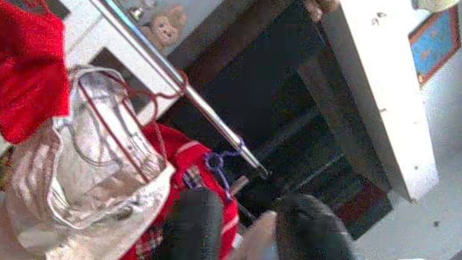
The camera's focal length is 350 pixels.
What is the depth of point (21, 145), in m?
0.693
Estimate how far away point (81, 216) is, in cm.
66.8
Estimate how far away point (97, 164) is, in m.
0.722
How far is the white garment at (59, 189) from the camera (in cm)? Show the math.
Physical span ≈ 29.0 cm
Endpoints: (14, 154), (132, 244)
Apparent span = √((132 - 14)² + (244 - 154)²) = 148 px
Distance from the camera = focal length × physical span / apparent span = 350 × 29.0 / 148 = 68.6 cm
